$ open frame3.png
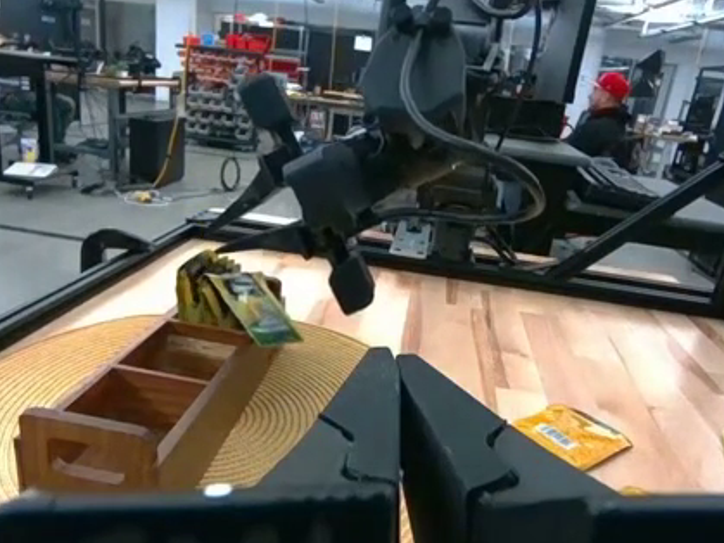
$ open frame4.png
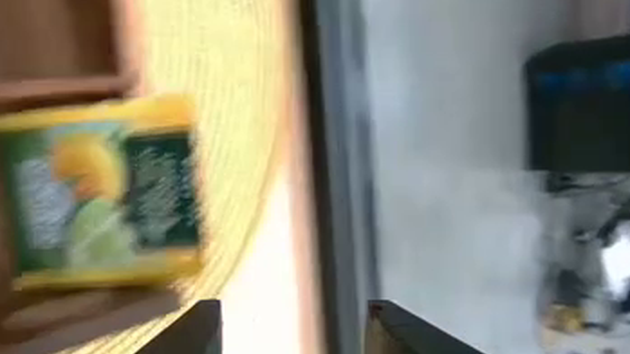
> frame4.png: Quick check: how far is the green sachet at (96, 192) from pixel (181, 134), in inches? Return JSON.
{"result_in": 1.4}
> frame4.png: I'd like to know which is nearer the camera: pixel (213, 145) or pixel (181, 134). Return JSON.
{"result": "pixel (181, 134)"}
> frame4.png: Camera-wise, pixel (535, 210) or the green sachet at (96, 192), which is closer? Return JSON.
{"result": "green sachet at (96, 192)"}
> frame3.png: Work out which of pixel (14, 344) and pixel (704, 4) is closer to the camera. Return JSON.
{"result": "pixel (14, 344)"}
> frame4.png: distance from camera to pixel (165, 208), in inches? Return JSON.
{"result_in": 7.6}
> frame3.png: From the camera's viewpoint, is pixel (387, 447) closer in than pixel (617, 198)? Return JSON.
{"result": true}
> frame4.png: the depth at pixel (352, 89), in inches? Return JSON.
{"result_in": 13.9}
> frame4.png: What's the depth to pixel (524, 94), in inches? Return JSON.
{"result_in": 93.9}
